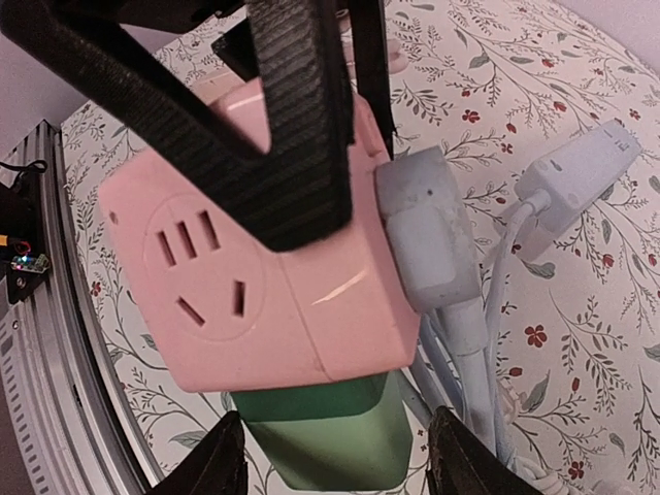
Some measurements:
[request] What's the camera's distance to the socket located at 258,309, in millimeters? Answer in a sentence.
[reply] Relative to the camera, the socket located at 258,309 sits at a depth of 64 millimeters.
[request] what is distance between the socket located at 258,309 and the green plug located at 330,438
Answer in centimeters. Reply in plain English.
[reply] Straight-line distance, the socket located at 258,309 to the green plug located at 330,438: 4.1 centimeters.
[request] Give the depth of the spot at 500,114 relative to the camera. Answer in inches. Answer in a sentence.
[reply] The spot at 500,114 sits 11.3 inches from the camera.
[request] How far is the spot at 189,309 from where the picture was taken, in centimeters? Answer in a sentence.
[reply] The spot at 189,309 is at a depth of 7.1 centimeters.
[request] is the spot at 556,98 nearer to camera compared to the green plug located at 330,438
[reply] No
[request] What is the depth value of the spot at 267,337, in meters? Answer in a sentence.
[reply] The camera is separated from the spot at 267,337 by 0.065 meters.
